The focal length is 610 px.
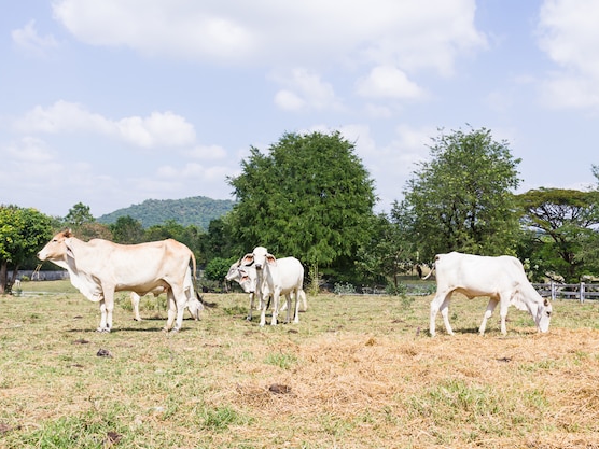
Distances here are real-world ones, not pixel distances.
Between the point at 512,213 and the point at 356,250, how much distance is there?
11818 millimetres

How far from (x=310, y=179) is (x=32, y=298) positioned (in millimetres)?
21307

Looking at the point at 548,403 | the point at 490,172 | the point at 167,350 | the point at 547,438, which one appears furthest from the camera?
the point at 490,172

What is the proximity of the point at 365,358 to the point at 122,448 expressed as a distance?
15.9ft

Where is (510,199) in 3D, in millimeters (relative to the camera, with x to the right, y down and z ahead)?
(12499, -1470, 36055)

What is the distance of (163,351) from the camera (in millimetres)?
10648

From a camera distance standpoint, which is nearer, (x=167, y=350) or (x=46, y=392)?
(x=46, y=392)

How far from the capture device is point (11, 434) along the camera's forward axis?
19.0 feet

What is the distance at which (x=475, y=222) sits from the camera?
36.3 metres

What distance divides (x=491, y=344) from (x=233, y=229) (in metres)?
34.0

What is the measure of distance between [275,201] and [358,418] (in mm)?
35829

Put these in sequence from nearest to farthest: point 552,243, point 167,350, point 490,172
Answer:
point 167,350, point 490,172, point 552,243

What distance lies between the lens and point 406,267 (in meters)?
43.8

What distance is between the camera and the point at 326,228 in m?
41.1

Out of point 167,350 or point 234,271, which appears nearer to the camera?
point 167,350

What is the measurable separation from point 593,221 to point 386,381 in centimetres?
3608

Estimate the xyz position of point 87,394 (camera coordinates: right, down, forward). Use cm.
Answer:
(-251, 202, 728)

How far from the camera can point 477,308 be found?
22227 mm

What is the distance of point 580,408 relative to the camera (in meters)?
6.65

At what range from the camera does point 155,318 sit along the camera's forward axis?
1736 centimetres

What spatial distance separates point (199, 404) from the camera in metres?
6.82

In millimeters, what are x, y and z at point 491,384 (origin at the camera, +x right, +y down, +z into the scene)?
(2383, 1989, 7533)

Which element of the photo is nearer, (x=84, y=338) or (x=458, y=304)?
(x=84, y=338)
